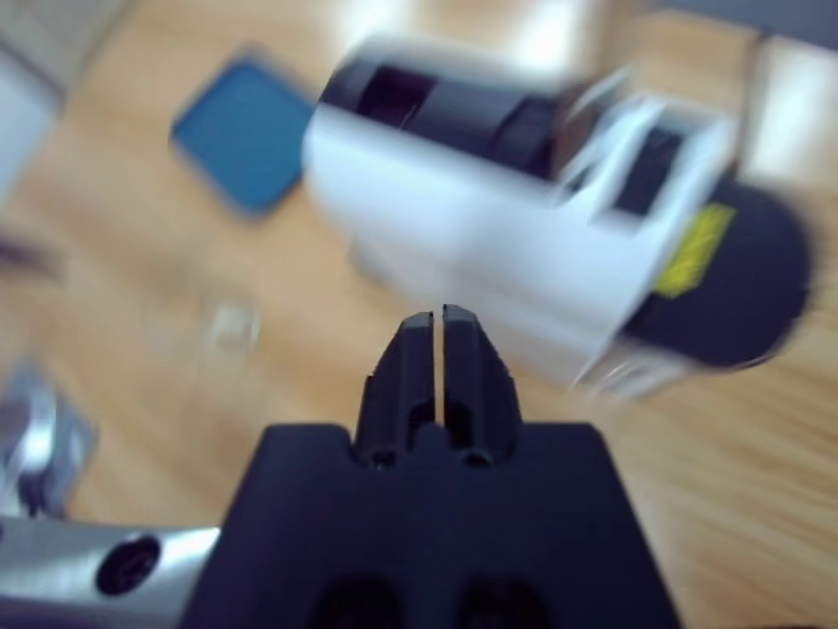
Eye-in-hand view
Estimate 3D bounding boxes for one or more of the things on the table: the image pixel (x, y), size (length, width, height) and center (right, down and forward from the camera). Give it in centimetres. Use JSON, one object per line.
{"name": "white and black machine", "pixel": [602, 235], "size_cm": [35.0, 31.8, 22.1], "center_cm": [8.3, -14.6, 30.2]}

